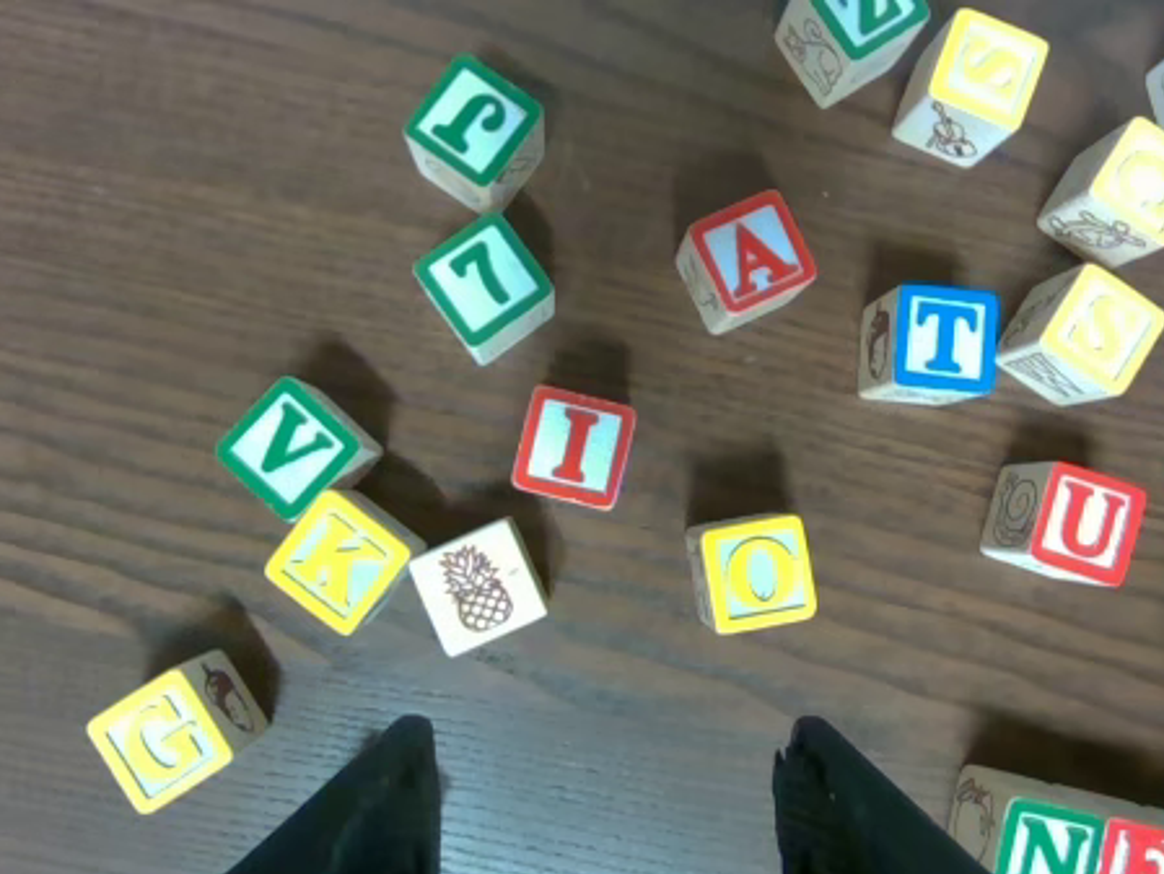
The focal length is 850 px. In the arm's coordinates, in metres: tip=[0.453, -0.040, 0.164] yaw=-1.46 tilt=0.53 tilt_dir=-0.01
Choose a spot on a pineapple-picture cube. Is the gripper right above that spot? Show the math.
Pineapple-picture cube: at (473, 574)
Going straight down, the gripper lands at: (558, 614)
Offset right in the image ≈ -0.025 m
Offset up in the image ≈ 0.014 m
Image right, in the arm's axes = (cos(yaw), sin(yaw)) = (cos(-1.46), sin(-1.46)) = (0.111, -0.994)
Image up, in the arm's axes = (-sin(yaw), cos(yaw)) = (0.994, 0.111)
Move = offset right × image right + offset up × image up = -0.025 × (0.111, -0.994) + 0.014 × (0.994, 0.111) = (0.011, 0.026) m
New position = tip + move = (0.453, -0.040) + (0.011, 0.026) = (0.464, -0.014) m
Length of the move = √(0.011² + 0.026²) = 0.028 m
Lined up (within 0.02 m)? 0.028 ≥ 0.02, so no
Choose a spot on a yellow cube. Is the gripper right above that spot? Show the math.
Yellow cube: at (1090, 325)
Going straight down, the gripper lands at: (558, 614)
Offset right in the image ≈ 0.154 m
Offset up in the image ≈ 0.088 m
Image right, in the arm's axes = (cos(yaw), sin(yaw)) = (cos(-1.46), sin(-1.46)) = (0.111, -0.994)
Image up, in the arm's axes = (-sin(yaw), cos(yaw)) = (0.994, 0.111)
Move = offset right × image right + offset up × image up = 0.154 × (0.111, -0.994) + 0.088 × (0.994, 0.111) = (0.105, -0.143) m
New position = tip + move = (0.453, -0.040) + (0.105, -0.143) = (0.558, -0.183) m
Length of the move = √(0.105² + (-0.143)²) = 0.177 m
Lined up (within 0.02 m)? 0.177 ≥ 0.02, so no
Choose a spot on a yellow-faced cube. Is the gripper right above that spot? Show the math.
Yellow-faced cube: at (747, 553)
Going straight down, the gripper lands at: (558, 614)
Offset right in the image ≈ 0.052 m
Offset up in the image ≈ 0.019 m
Image right, in the arm's axes = (cos(yaw), sin(yaw)) = (cos(-1.46), sin(-1.46)) = (0.111, -0.994)
Image up, in the arm's axes = (-sin(yaw), cos(yaw)) = (0.994, 0.111)
Move = offset right × image right + offset up × image up = 0.052 × (0.111, -0.994) + 0.019 × (0.994, 0.111) = (0.025, -0.050) m
New position = tip + move = (0.453, -0.040) + (0.025, -0.050) = (0.478, -0.090) m
Length of the move = √(0.025² + (-0.050)²) = 0.056 m
Lined up (within 0.02 m)? 0.056 ≥ 0.02, so no
